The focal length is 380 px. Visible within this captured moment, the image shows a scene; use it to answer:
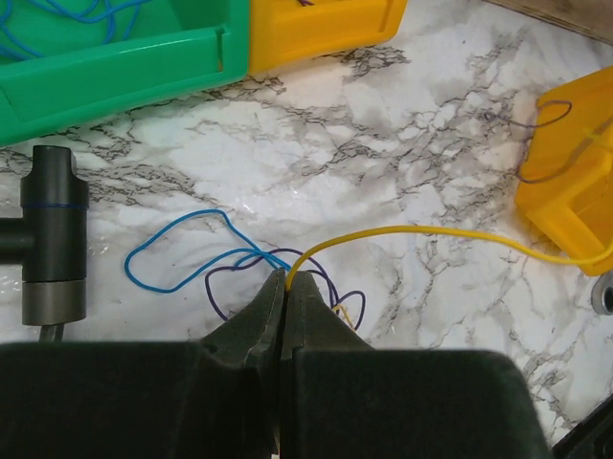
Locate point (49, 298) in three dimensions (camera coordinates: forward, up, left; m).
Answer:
(0.154, -0.027, 0.108)

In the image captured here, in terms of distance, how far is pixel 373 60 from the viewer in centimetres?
28.3

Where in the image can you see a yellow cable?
(422,228)

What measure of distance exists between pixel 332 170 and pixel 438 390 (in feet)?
0.768

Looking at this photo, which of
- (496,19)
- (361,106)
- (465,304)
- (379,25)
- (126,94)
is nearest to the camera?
(126,94)

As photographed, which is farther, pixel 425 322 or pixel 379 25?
pixel 425 322

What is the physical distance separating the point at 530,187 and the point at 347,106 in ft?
0.669

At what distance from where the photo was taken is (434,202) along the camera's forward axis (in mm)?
305

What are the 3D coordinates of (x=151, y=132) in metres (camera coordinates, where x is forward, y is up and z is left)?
(0.200, 0.055, 0.084)

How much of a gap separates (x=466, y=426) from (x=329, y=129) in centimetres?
24.5

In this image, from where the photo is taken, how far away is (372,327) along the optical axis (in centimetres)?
26.4

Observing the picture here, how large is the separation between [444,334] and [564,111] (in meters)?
0.254

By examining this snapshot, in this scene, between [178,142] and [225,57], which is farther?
[178,142]

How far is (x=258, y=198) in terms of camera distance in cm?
22.8

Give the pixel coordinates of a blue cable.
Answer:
[129,263]

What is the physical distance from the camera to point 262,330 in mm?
86

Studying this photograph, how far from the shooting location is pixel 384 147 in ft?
0.927

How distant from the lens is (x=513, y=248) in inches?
13.97

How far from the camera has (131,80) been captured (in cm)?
16.0

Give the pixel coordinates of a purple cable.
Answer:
(330,284)
